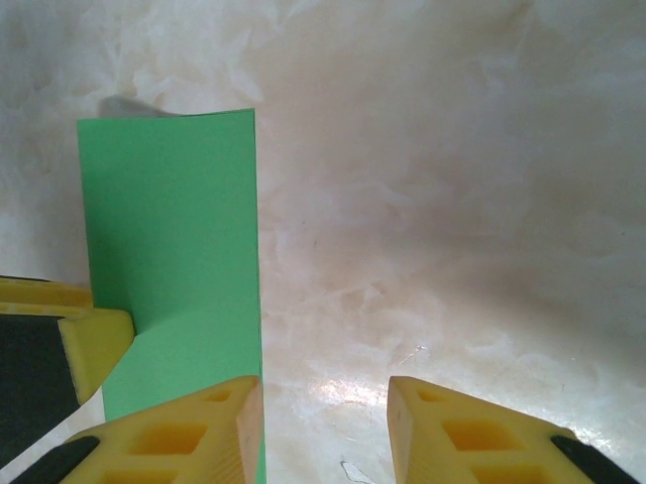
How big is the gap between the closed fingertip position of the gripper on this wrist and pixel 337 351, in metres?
0.049

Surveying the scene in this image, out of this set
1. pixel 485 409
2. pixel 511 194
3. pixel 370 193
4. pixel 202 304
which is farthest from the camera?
pixel 202 304

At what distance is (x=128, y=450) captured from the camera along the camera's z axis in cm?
6.1

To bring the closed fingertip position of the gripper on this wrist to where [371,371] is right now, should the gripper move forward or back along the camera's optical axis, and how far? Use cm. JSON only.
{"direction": "forward", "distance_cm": 4.4}

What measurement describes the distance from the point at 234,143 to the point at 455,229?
0.088m

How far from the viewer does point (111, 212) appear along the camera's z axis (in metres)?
0.196

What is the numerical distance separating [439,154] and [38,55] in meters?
0.219

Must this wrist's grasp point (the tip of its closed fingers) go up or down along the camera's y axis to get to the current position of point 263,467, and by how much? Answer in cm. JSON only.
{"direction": "down", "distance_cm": 5.9}

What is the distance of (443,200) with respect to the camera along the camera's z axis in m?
0.116

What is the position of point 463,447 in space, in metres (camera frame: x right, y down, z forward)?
(0.026, 0.037, 0.072)

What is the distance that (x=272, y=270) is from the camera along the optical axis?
5.97 inches

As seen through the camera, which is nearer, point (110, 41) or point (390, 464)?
point (390, 464)

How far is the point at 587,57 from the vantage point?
9.4cm

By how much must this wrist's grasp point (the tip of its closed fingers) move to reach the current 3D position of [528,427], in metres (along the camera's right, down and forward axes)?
(0.034, -0.005, -0.026)

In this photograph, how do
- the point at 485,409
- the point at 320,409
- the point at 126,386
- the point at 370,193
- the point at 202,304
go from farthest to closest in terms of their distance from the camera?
the point at 126,386
the point at 202,304
the point at 320,409
the point at 370,193
the point at 485,409

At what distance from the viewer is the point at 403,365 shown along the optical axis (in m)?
0.131

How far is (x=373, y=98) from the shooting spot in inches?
4.78

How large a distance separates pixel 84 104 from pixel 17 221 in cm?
10.7

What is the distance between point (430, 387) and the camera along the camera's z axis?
8.3 cm

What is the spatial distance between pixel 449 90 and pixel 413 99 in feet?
0.034

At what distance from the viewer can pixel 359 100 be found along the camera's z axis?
124mm

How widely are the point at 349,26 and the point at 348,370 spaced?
11.4 cm

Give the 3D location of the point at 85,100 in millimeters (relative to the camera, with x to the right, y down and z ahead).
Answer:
(-117, -72, 194)

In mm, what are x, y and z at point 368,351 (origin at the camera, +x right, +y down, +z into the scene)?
(16, 36, 136)

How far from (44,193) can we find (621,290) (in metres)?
0.271

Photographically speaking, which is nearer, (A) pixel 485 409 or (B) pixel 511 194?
(A) pixel 485 409
